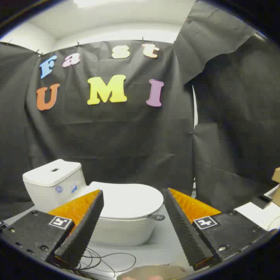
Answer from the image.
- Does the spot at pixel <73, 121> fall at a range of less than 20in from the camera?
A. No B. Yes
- A.
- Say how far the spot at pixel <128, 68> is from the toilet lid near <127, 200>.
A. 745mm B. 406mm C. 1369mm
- C.
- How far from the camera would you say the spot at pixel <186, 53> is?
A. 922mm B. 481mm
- A.
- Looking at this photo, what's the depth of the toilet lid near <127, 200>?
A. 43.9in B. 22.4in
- B.
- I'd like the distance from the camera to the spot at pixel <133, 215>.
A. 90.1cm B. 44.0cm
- B.
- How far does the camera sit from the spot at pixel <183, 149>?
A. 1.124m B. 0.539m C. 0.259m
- A.
